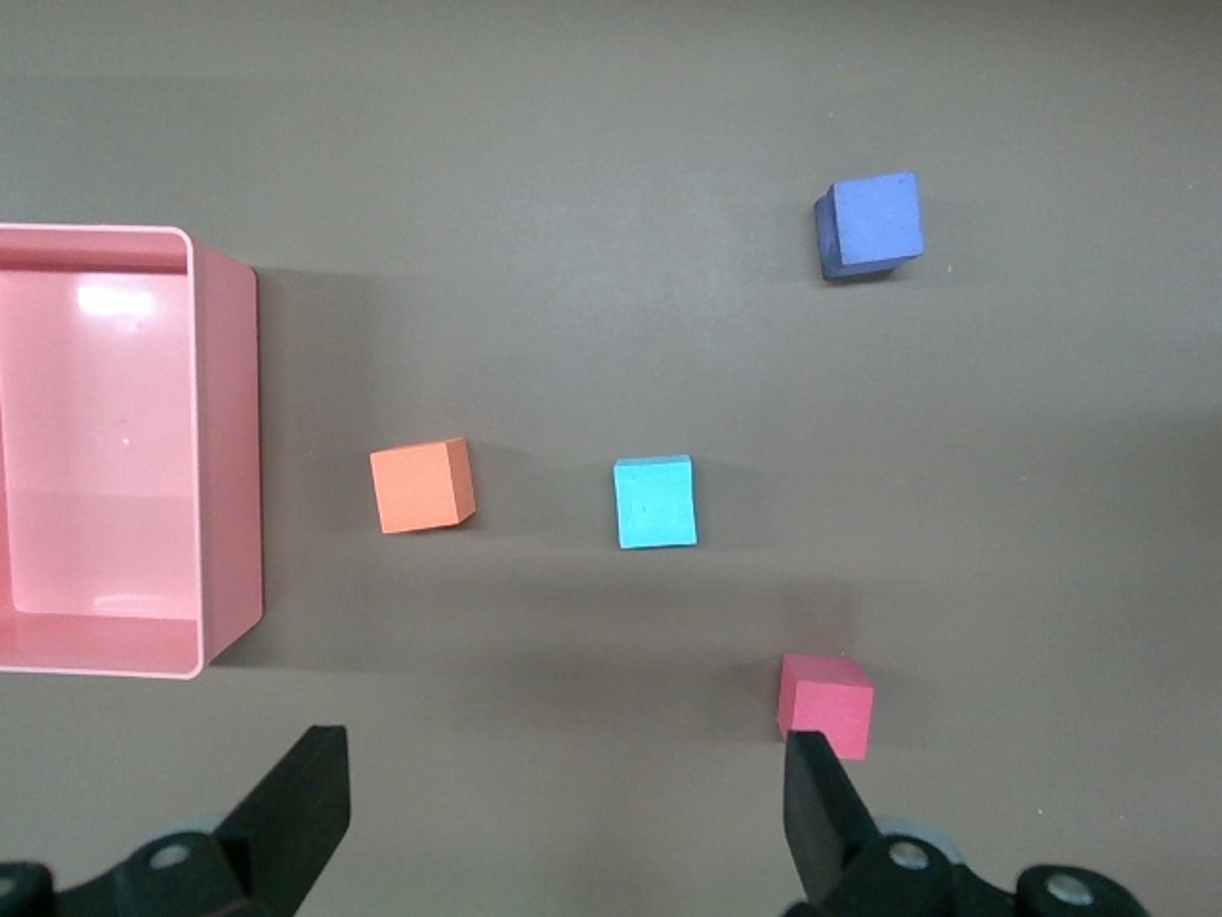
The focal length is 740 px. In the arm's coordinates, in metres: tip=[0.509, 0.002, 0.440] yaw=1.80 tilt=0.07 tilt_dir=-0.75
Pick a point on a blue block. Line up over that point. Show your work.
Blue block: pixel (655, 507)
Going straight down, the gripper lands at: (632, 485)
Gap right in the picture: about 0.018 m
Gap up in the picture: about -0.015 m
Picture right, in the arm's axes = (cos(yaw), sin(yaw)) = (cos(1.80), sin(1.80)) = (-0.227, 0.974)
Picture up, in the arm's axes = (-sin(yaw), cos(yaw)) = (-0.974, -0.227)
Move = gap right * picture right + gap up * picture up = 0.018 * (-0.227, 0.974) + (-0.015) * (-0.974, -0.227) = (0.011, 0.021) m
New position = tip + move = (0.509, 0.002) + (0.011, 0.021) = (0.520, 0.023) m
Length of the move = sqrt(0.011^2 + 0.021^2) = 0.024 m
Lined up before the move (within 0.02 m)? 0.024 >= 0.02, so no
